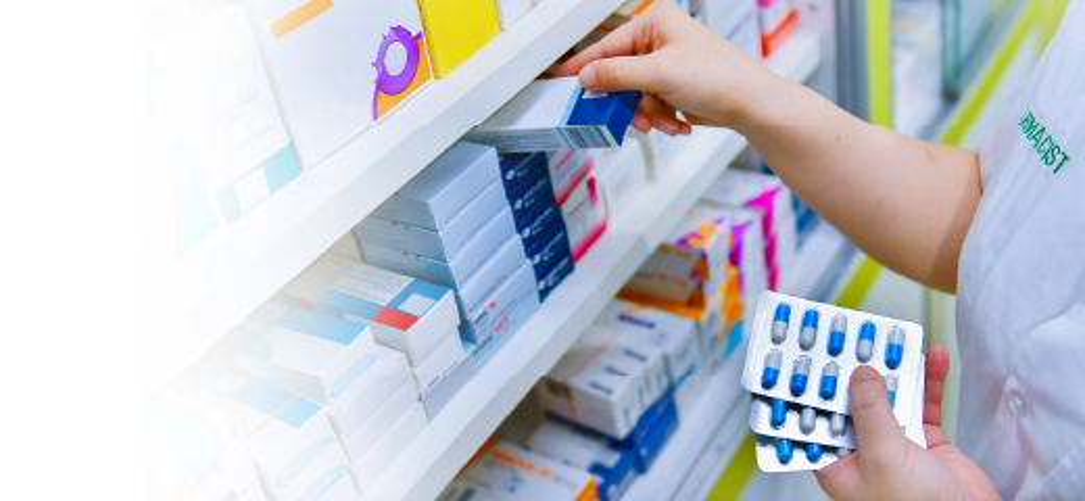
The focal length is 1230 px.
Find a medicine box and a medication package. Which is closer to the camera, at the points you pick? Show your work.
Medicine box: pixel (378, 303), depth ≈ 79.7 cm
Medication package: pixel (823, 376), depth ≈ 72.0 cm
Comparison: 72.0 < 79.7
Closer to the camera: medication package
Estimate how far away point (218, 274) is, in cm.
64.0
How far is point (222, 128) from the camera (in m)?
0.651
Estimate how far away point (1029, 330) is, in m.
0.725
